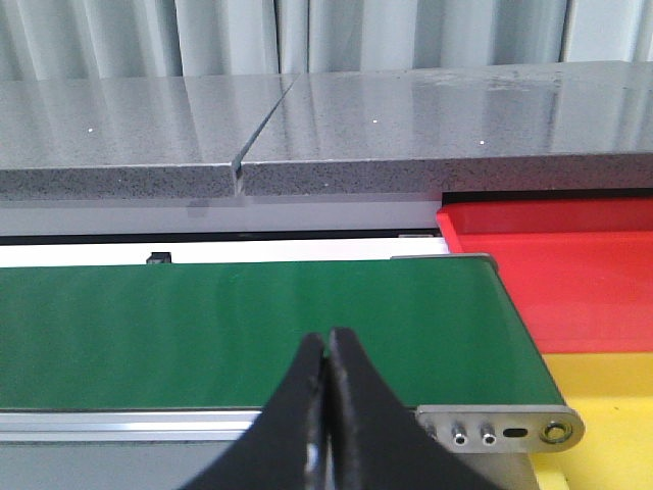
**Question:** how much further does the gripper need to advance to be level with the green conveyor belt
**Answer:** About 173mm

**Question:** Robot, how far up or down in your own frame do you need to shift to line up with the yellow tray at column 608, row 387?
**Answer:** 143mm down

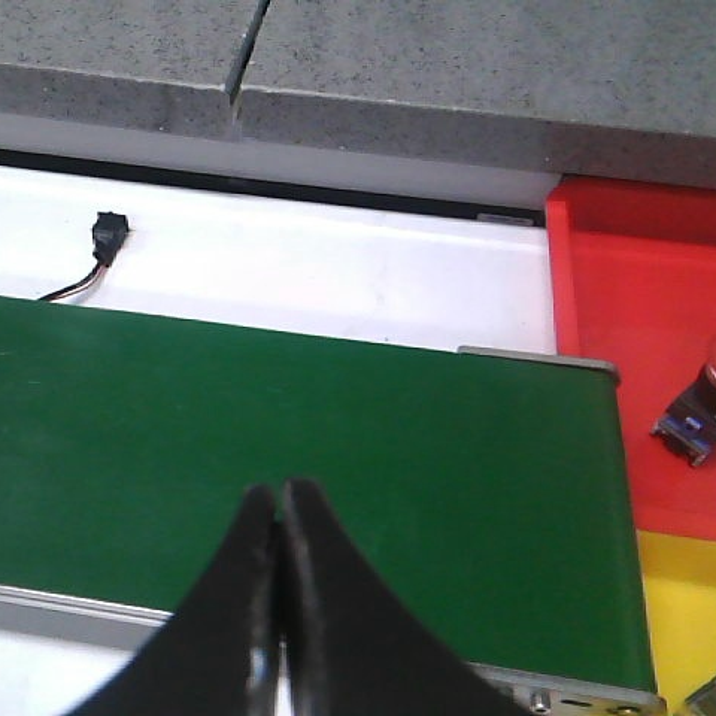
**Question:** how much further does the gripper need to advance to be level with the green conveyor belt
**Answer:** About 204mm

